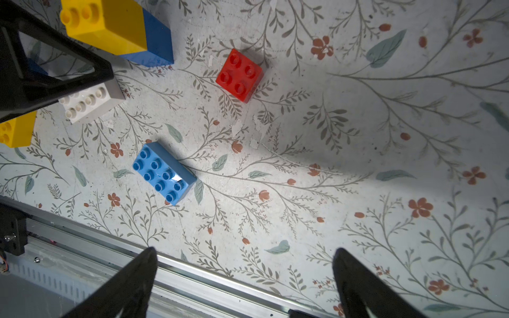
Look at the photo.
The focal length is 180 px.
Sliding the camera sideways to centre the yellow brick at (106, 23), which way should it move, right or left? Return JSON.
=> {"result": "left"}
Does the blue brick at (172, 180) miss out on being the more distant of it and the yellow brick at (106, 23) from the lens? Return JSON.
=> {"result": "no"}
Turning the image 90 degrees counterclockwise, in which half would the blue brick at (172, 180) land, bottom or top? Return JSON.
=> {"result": "bottom"}
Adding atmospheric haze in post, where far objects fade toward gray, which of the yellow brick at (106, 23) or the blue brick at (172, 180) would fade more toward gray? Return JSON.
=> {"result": "the blue brick"}
